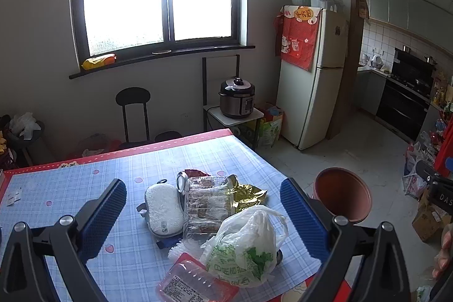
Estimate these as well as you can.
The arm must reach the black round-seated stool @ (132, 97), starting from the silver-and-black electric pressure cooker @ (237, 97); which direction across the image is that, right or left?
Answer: left
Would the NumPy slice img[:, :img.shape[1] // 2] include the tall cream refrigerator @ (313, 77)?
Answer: no
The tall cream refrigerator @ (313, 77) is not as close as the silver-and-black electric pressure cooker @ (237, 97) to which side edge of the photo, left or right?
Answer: left
